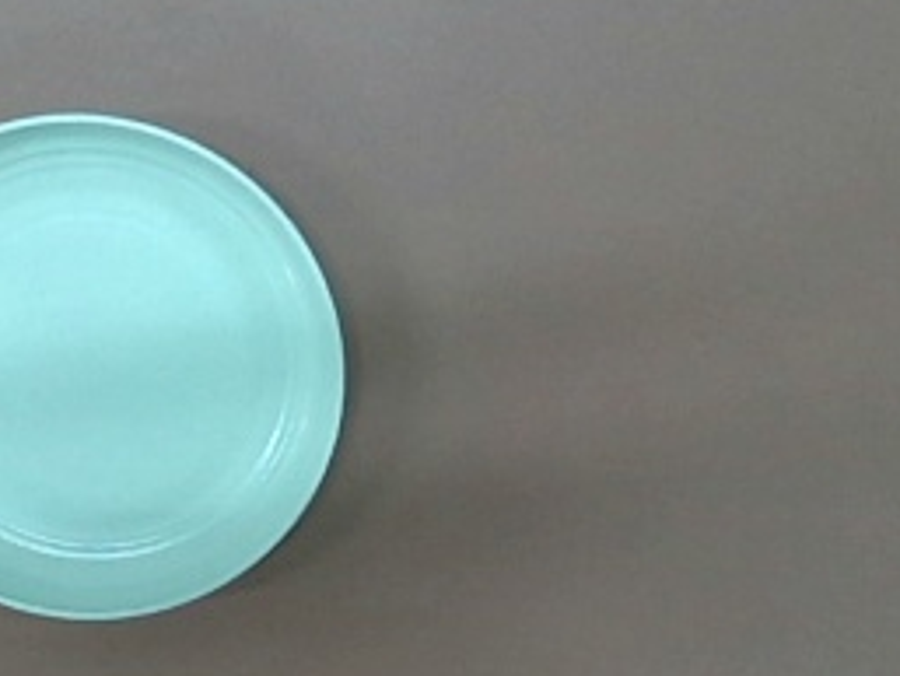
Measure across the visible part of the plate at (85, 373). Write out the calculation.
Actual span ≈ 19.7 cm
Opposite edges: (82, 117), (82, 618)
Span in the image = 618 − 117 = 501 px
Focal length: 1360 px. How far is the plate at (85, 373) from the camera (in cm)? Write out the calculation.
Depth = focal length × actual span ÷ span in the image = 1360 × 19.7 ÷ 501 = 53.5 cm
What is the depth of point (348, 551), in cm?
55.7
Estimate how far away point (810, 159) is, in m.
0.518
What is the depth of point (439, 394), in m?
0.541
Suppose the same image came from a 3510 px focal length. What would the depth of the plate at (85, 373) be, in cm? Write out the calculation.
Depth = focal length × actual span ÷ span in the image = 3510 × 19.7 ÷ 501 = 138.0 cm
